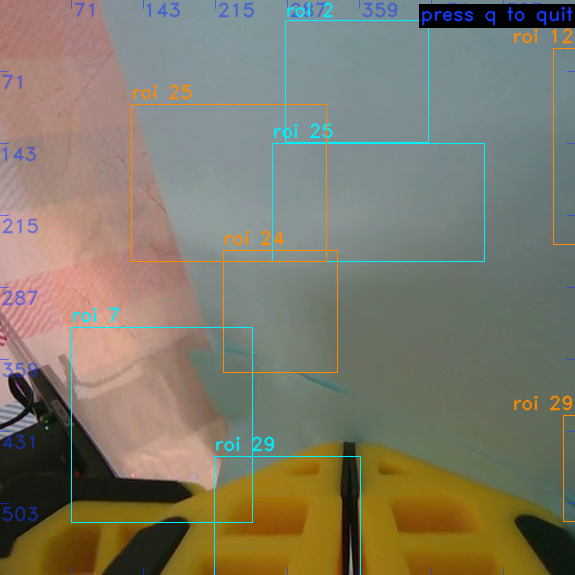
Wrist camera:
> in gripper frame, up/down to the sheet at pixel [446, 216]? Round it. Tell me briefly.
Shift 5 cm up to line up.
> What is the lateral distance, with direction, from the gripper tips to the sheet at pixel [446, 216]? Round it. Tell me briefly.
For the sheet at pixel [446, 216]: 1 cm right.
